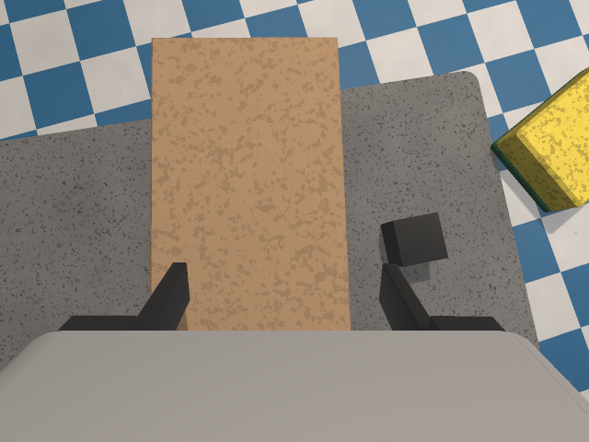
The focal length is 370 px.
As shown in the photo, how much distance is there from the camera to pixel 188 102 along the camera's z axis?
16.4 cm

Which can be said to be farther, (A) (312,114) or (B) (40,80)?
(B) (40,80)

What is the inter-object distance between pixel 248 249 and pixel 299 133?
0.055m

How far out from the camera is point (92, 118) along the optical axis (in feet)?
0.759

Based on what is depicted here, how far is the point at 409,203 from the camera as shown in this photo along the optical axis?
0.766 ft

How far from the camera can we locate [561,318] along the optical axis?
0.761ft

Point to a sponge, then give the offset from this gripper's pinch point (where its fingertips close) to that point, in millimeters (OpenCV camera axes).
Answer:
(552, 148), offset (149, -62, 78)

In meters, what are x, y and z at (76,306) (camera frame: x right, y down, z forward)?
(-0.128, 0.050, 0.219)

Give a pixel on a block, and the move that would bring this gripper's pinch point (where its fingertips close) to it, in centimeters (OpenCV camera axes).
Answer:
(414, 239), offset (6.9, -1.1, 7.3)

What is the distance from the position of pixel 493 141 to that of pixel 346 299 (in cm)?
16.0

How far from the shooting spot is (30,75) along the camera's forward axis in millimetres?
232

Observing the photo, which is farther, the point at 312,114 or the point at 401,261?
the point at 401,261

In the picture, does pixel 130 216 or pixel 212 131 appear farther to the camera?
pixel 130 216

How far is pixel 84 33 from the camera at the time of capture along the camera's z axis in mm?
236

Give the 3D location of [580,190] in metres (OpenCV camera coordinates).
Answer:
(0.160, -0.017, 0.208)

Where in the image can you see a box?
(250,181)

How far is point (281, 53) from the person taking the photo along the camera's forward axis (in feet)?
0.551

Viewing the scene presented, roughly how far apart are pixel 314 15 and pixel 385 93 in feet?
0.229

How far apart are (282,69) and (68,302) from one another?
0.180m

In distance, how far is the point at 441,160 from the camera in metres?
0.237
